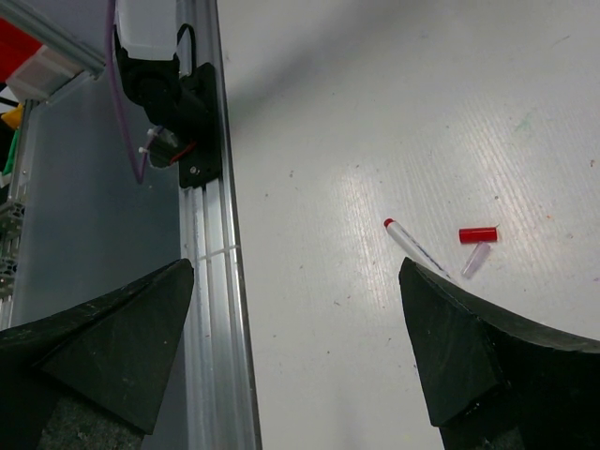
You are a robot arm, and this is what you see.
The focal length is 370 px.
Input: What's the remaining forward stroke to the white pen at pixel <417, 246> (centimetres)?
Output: 12.6 centimetres
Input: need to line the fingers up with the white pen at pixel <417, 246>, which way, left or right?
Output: right
